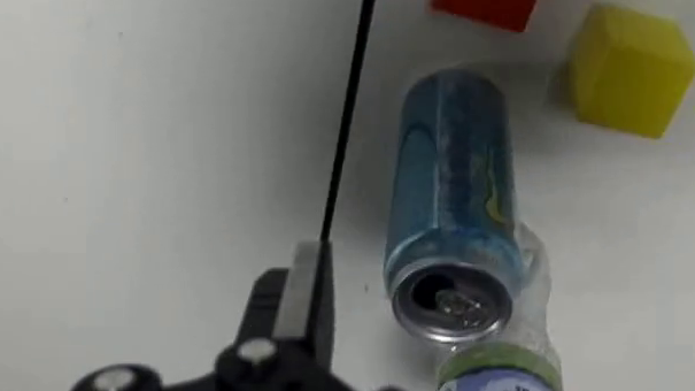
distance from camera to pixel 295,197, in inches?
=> 21.2 in
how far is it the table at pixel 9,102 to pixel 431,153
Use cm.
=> 29.1 cm
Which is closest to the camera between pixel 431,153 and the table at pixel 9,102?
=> pixel 431,153
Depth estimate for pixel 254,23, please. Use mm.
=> 462 mm
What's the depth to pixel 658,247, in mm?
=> 531 mm
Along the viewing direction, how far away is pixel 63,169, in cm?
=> 54.9 cm
